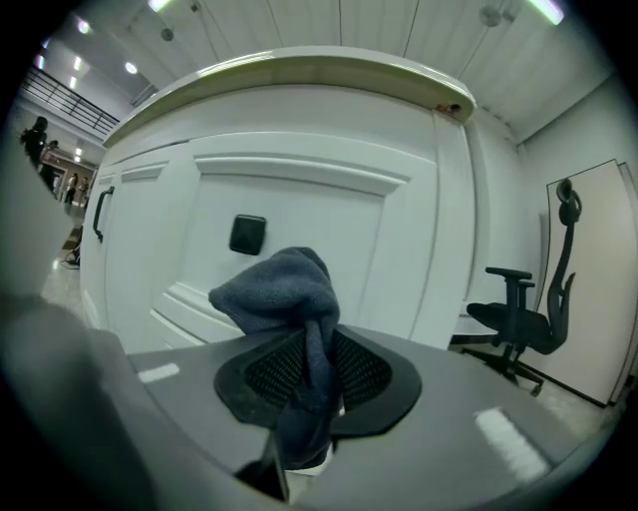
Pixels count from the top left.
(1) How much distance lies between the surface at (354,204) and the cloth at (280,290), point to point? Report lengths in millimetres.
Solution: Around 85 millimetres
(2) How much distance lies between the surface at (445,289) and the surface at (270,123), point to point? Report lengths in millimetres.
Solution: Around 226 millimetres
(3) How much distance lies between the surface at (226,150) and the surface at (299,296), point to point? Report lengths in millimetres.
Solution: Around 157 millimetres
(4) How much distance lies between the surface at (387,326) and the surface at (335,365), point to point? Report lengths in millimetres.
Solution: Around 51 millimetres
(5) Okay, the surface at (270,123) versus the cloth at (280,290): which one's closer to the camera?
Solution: The cloth at (280,290)
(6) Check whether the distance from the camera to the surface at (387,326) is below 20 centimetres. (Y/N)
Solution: Y
